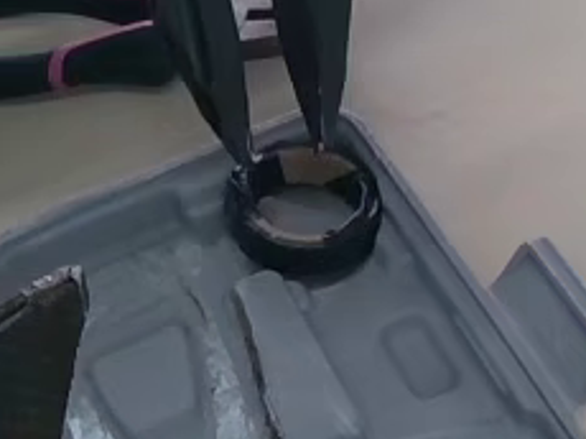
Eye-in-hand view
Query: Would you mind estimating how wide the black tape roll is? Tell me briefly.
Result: roughly 4.3 cm
